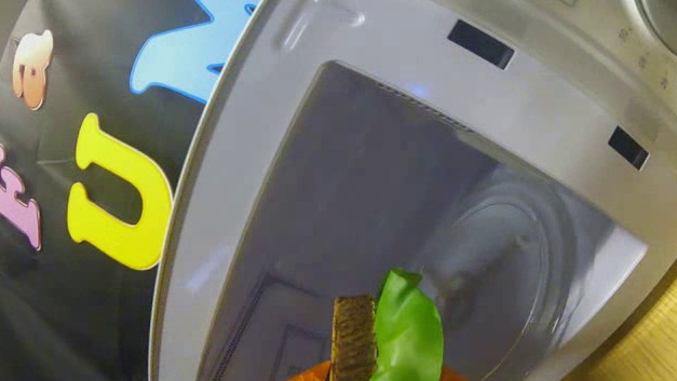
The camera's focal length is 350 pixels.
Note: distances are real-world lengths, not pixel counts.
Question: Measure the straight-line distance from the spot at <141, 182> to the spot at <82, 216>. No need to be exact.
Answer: 23 cm

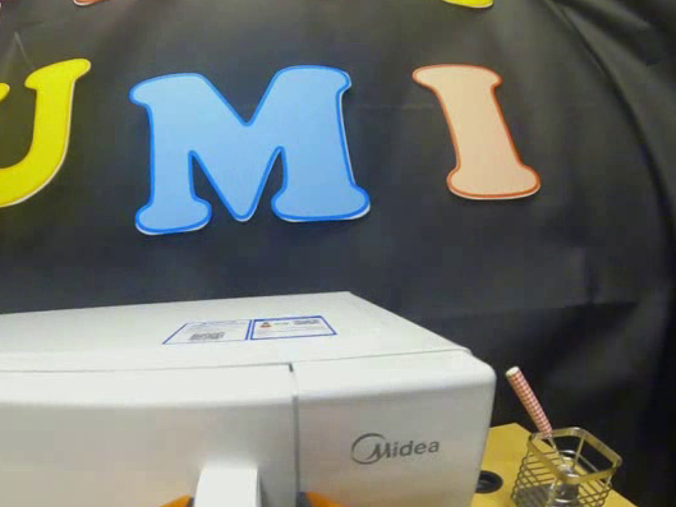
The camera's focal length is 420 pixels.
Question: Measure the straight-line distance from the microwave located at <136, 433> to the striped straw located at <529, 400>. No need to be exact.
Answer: 37 cm

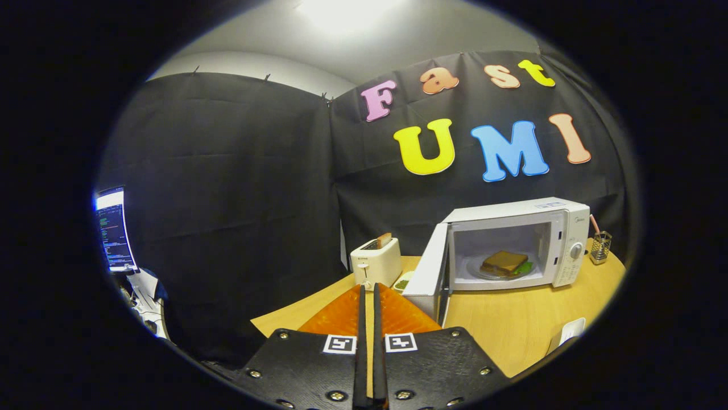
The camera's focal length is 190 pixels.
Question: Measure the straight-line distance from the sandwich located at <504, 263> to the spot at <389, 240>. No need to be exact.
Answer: 42 cm

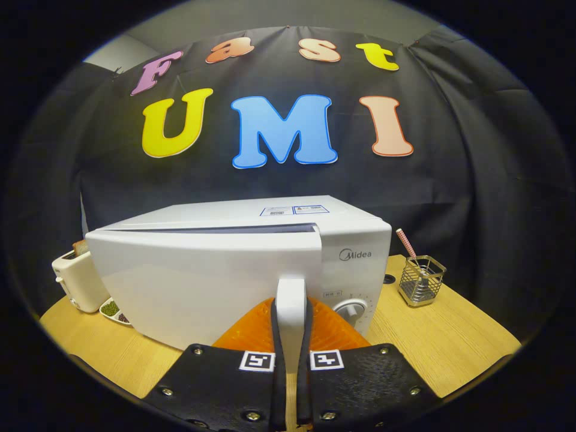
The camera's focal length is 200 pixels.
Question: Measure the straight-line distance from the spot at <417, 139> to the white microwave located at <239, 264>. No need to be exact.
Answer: 74 cm

